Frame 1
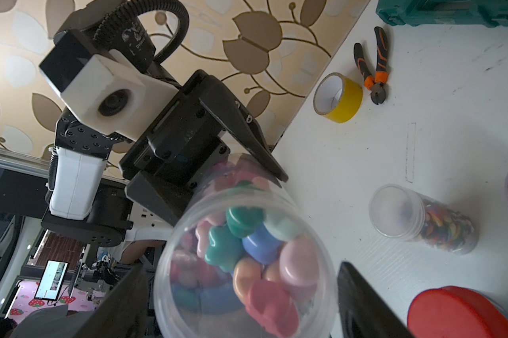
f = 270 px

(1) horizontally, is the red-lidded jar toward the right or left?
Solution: right
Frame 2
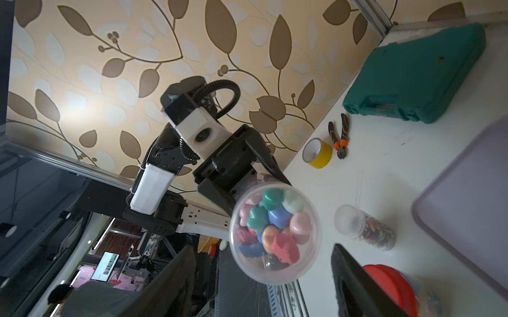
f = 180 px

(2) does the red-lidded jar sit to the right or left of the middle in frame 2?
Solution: right
